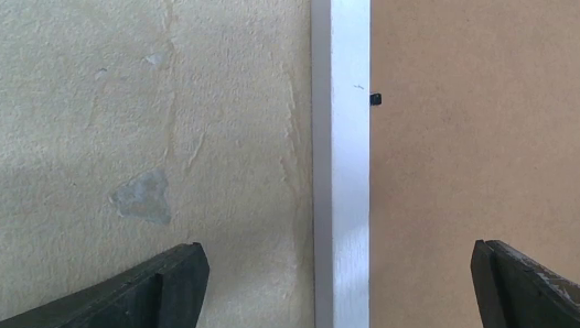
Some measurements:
Q1. Give me the direct distance from the point at (x=363, y=261) to the point at (x=305, y=157).
1: 26mm 2: 73mm 3: 44mm 4: 16mm
A1. 3

Q2. Determine whether the point at (x=190, y=298) or the point at (x=254, y=291) is closer to the camera.
1: the point at (x=254, y=291) 2: the point at (x=190, y=298)
A2. 2

Q3. What's the camera depth reading for the point at (x=72, y=101)?
1: 301mm 2: 206mm 3: 96mm 4: 141mm
A3. 4

Q4. Estimate the distance between the camera and the point at (x=22, y=226).
1: 81mm 2: 139mm
A4. 2

Q5. what is distance of the point at (x=363, y=261) to the camera
1: 114mm 2: 173mm 3: 75mm
A5. 2

Q6. Measured from the camera, is the point at (x=305, y=157) farther than the point at (x=50, y=173)?
1: Yes 2: No
A6. 1

